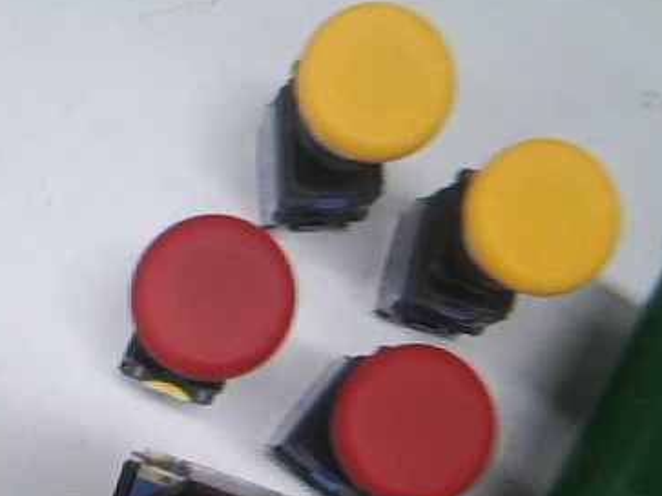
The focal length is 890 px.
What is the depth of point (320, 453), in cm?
23.8
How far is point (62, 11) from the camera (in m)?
0.281
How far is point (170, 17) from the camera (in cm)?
28.5
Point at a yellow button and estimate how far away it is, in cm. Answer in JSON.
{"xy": [376, 68], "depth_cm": 21.1}
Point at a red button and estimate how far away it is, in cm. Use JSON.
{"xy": [214, 290], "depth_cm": 20.2}
